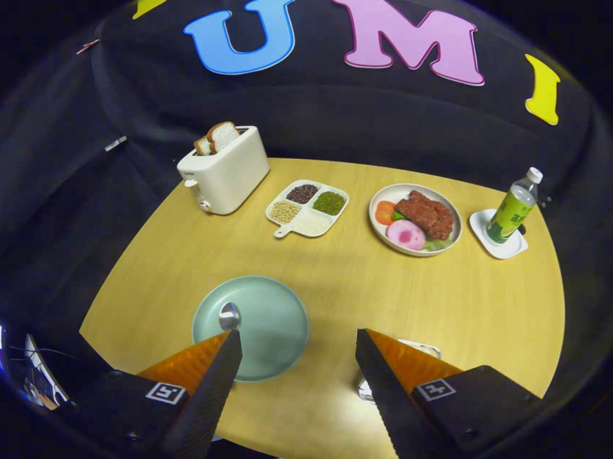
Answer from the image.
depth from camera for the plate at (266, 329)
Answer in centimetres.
Around 33.7 cm.

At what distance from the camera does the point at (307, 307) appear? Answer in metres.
Around 0.363 m.

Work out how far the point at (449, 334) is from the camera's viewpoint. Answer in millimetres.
Around 290 mm.

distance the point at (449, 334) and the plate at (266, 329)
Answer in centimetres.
Around 30.0 cm.

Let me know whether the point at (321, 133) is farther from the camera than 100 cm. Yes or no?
No.

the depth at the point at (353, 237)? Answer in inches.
Around 18.2 in.

